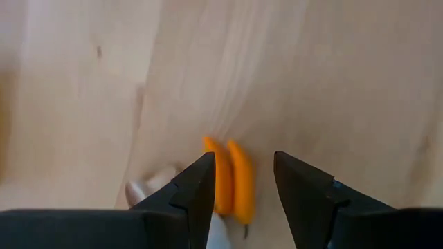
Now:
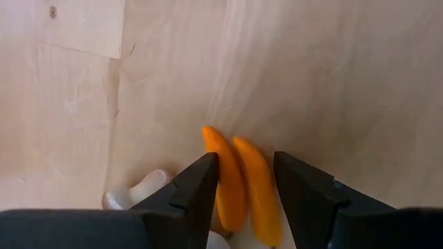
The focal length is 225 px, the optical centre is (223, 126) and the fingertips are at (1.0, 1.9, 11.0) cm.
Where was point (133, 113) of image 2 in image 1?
[151, 125]
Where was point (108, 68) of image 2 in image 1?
[136, 93]
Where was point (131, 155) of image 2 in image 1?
[146, 156]
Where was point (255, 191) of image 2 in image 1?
[240, 182]
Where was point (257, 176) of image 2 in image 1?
[243, 169]
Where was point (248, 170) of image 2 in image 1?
[236, 165]
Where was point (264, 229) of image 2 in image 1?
[242, 208]
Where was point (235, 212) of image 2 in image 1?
[225, 199]
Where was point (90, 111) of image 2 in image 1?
[118, 123]
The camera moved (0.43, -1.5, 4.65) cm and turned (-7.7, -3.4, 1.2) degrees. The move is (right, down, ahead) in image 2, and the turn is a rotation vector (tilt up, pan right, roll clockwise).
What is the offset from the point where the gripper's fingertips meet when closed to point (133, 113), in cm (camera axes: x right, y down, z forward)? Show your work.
In image 1: (151, 125)
Lens distortion: small
With the camera's turn undone = (151, 125) rotated by (7.7, 3.4, -1.2) degrees = (165, 96)
Shift in x = 165 - 133 = 32 px
Pixels from centre = 165 - 223 = -58 px
Depth = (focal length × move right - pixels from centre × move ahead) / shift = (225 × 0.43 - (-58) × 4.65) / 32 = (96.75 - (-269.7)) / 32 = 366.45 / 32 = 11.5 cm
Right of the camera = (x - centre x) × depth / focal length = (133 - 223) × 11.5 / 225 = -4.6 cm
Down from the camera = (y - centre y) × depth / focal length = (113 - 126) × 11.5 / 225 = -0.7 cm
From the fingertips = (right, down, depth) - fingertips = (-4.6, -0.7, 11.5) - (1.0, 1.9, 11.0) = (-5.6, -2.6, 0.5) cm
If I closed now, would that point be between the fingertips? no
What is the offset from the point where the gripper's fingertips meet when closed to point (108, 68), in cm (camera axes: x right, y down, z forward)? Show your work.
In image 1: (136, 93)
Lens distortion: small
With the camera's turn undone = (136, 93) rotated by (7.7, 3.4, -1.2) degrees = (148, 64)
Shift in x = 148 - 108 = 40 px
Pixels from centre = 148 - 223 = -75 px
Depth = (focal length × move right - pixels from centre × move ahead) / shift = (225 × 0.43 - (-75) × 4.65) / 40 = (96.75 - (-348.75)) / 40 = 445.5 / 40 = 11.1 cm
Right of the camera = (x - centre x) × depth / focal length = (108 - 223) × 11.1 / 225 = -5.7 cm
Down from the camera = (y - centre y) × depth / focal length = (68 - 126) × 11.1 / 225 = -2.9 cm
From the fingertips = (right, down, depth) - fingertips = (-5.7, -2.9, 11.1) - (1.0, 1.9, 11.0) = (-6.7, -4.8, 0.1) cm
If I closed now, would that point be between the fingertips? no
